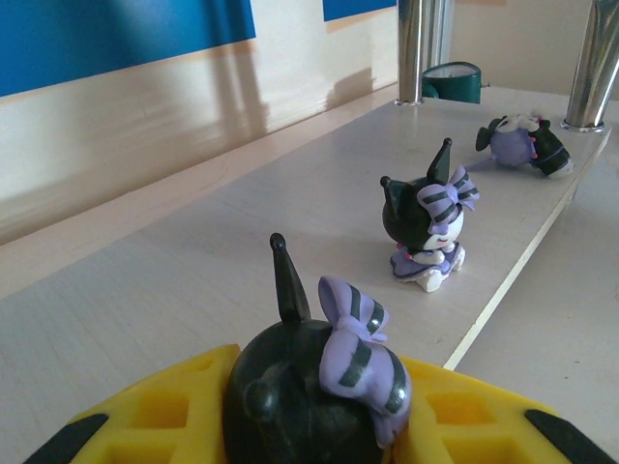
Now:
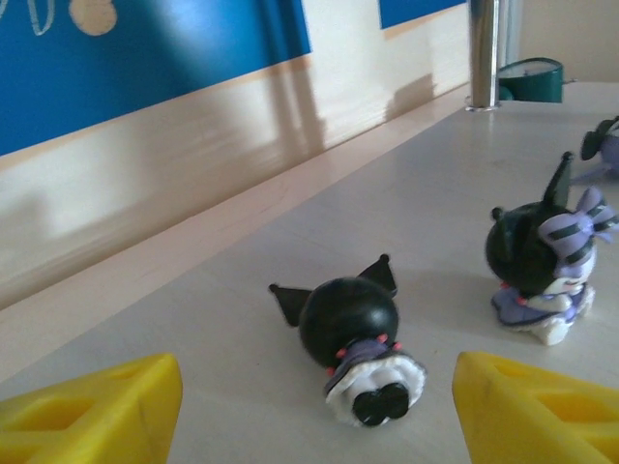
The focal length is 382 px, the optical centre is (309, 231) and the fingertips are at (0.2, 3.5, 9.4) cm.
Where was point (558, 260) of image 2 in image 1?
[431, 220]
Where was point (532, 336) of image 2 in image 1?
[417, 286]
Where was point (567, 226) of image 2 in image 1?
[437, 193]
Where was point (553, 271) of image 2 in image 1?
[428, 229]
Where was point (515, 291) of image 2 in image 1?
[406, 249]
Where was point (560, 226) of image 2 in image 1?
[432, 193]
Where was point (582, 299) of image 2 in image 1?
[455, 255]
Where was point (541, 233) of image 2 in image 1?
[418, 198]
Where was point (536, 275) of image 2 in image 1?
[417, 233]
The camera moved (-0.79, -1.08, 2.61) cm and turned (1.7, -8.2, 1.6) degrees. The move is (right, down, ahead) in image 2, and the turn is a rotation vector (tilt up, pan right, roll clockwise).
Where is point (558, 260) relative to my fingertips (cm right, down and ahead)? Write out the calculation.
Match in image 1: (431, 220)
Lens distortion: small
Corrected for the turn = (431, 220) rotated by (-1.7, 8.2, -1.6) degrees = (494, 227)
Shift in x = 494 − 558 = -64 px
Pixels from centre = 494 − 309 = 185 px
Depth = (focal length × move right − pixels from centre × move ahead) ÷ shift = (382 × (-0.79) − 185 × 2.61) ÷ (-64) = (-301.78 − 482.85) ÷ (-64) = -784.63 ÷ (-64) = 12.3 cm
Right of the camera = (x − centre x) × depth ÷ focal length = (558 − 309) × 12.3 ÷ 382 = 8.0 cm
Down from the camera = (y − centre y) × depth ÷ focal length = (260 − 231) × 12.3 ÷ 382 = 0.9 cm
From the fingertips = (right, down, depth) − fingertips = (8.0, 0.9, 12.3) − (0.2, 3.5, 9.4) = (7.8, -2.6, 2.9) cm
Between the fingers? no
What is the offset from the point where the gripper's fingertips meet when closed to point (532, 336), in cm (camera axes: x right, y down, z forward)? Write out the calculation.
Match in image 1: (417, 286)
Lens distortion: small
Corrected for the turn = (417, 286) rotated by (-1.7, 8.2, -1.6) degrees = (481, 297)
Shift in x = 481 − 532 = -51 px
Pixels from centre = 481 − 309 = 172 px
Depth = (focal length × move right − pixels from centre × move ahead) ÷ shift = (382 × (-0.79) − 172 × 2.61) ÷ (-51) = (-301.78 − 448.92) ÷ (-51) = -750.7 ÷ (-51) = 14.7 cm
Right of the camera = (x − centre x) × depth ÷ focal length = (532 − 309) × 14.7 ÷ 382 = 8.6 cm
Down from the camera = (y − centre y) × depth ÷ focal length = (336 − 231) × 14.7 ÷ 382 = 4.0 cm
From the fingertips = (right, down, depth) − fingertips = (8.6, 4.0, 14.7) − (0.2, 3.5, 9.4) = (8.4, 0.5, 5.3) cm
Between the fingers? no
